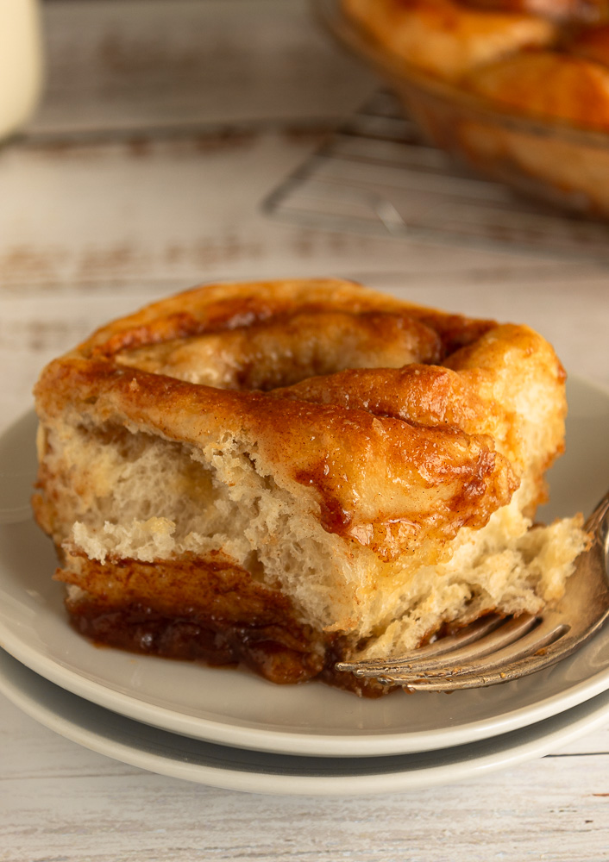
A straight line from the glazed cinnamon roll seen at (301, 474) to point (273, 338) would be 4.5 cm long.
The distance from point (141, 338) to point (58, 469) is 3.2 cm.
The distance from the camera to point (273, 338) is 29.1 cm.
